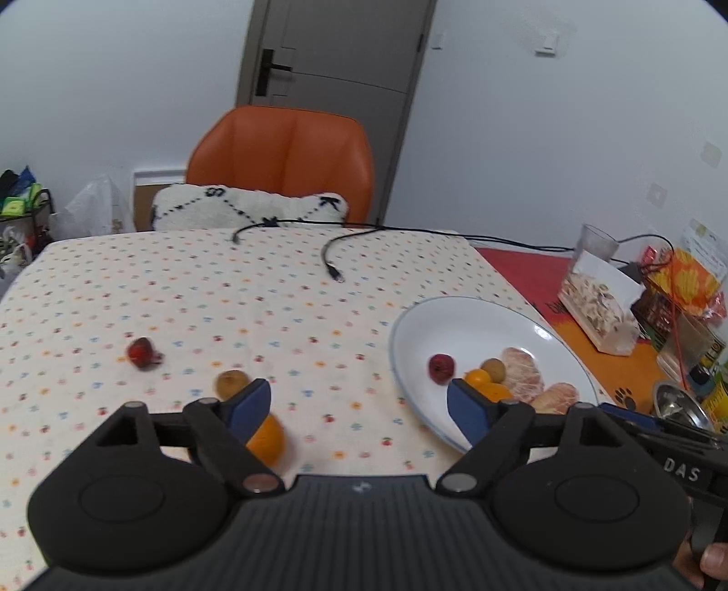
Prompt: Let me know whether the point at (x=225, y=103) is farther from the camera than 3000 mm. Answer yes or no.
Response: no

Prompt: whats closer to the camera the point at (x=494, y=292) or the point at (x=507, y=107)
Tell me briefly.
Response: The point at (x=494, y=292), I think.

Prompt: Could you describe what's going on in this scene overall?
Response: A table with a light, small-patterned cloth holds a white bowl of mixed round items, with a few more lying loose on the cloth. A black gripper reaches in from the bottom edge, and a black cable lies across the far side of the table. Behind it are an orange-brown chair, a grey door and pale walls.

Prompt: Could you estimate how far the dotted tablecloth at (x=255, y=309) is from the camera? (Unit: millimetres) Roughly is fine. Tell me briefly.
Response: I'd say 332 mm.

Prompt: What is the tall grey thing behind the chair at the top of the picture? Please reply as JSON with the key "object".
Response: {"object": "door"}

Prompt: Could you check which is nearer to the camera, the point at (x=278, y=401) or the point at (x=427, y=232)? Tell me briefly.
Response: That's the point at (x=278, y=401).

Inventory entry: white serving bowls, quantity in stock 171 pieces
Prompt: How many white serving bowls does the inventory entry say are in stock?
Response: The entry lists 171 pieces in stock.

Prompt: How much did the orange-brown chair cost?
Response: I can't tell the chair's price from a photo.

